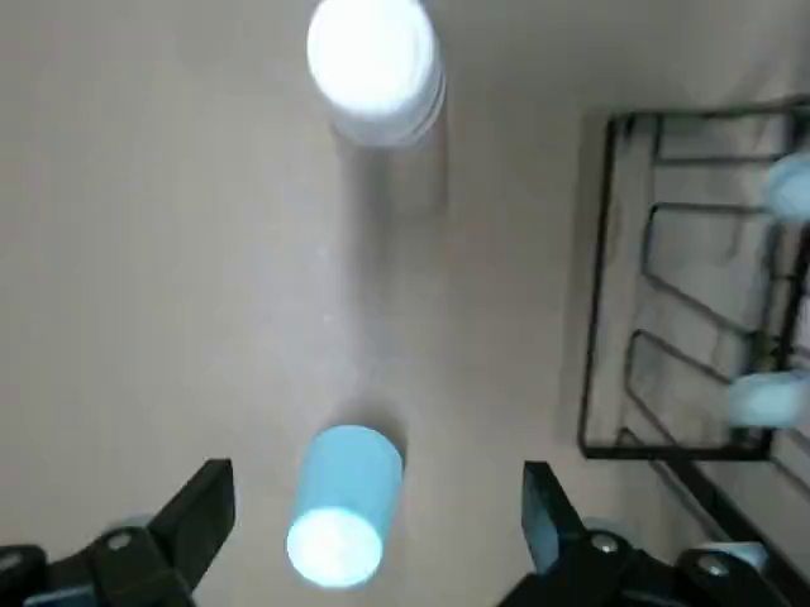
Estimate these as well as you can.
Aligning the TCP with the small light blue cylindrical cup seen at x=342, y=500 requires a shift to the left.
The distance from the fingertips to the small pale pinkish-white cylindrical cup seen at x=375, y=61 is 0.17 m.
The up/down offset of the small light blue cylindrical cup seen at x=342, y=500 from the tool axis, in the gripper's frame, is 0.08 m down.
